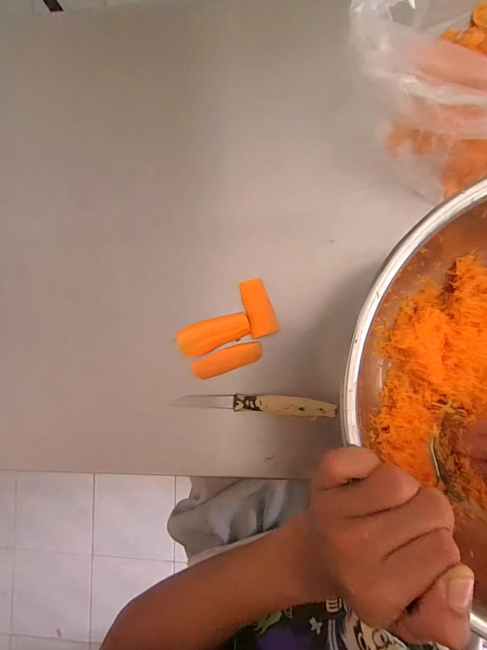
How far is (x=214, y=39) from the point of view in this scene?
130.0 centimetres

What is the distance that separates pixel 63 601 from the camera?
1121 mm

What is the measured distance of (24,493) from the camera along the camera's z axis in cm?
115.0

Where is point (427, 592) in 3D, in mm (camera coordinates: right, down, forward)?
(91, 133, 162)

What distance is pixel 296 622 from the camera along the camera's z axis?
11.51 inches

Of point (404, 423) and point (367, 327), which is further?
point (404, 423)

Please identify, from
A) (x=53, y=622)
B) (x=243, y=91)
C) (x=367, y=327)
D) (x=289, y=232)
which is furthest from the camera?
(x=289, y=232)

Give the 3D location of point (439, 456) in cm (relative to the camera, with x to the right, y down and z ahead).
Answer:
(14.6, 9.8, 24.3)

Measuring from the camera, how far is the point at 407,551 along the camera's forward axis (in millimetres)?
169

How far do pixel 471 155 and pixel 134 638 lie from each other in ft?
1.731

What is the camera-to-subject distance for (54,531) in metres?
1.155

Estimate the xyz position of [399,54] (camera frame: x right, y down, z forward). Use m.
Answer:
(0.120, -0.208, 0.251)

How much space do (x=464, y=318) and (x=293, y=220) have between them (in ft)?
4.456

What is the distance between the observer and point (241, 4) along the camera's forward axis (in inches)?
48.42

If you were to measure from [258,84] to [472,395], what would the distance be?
145.4cm

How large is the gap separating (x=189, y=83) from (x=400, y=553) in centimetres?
160.2

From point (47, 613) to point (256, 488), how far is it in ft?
4.186

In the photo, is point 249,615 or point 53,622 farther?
point 53,622

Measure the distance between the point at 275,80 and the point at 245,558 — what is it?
155.2 cm

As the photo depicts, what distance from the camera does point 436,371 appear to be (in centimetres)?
28.4

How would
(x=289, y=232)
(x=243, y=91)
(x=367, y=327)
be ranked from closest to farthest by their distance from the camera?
(x=367, y=327), (x=243, y=91), (x=289, y=232)

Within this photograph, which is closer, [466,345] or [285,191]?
[466,345]

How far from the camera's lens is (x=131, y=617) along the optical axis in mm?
318
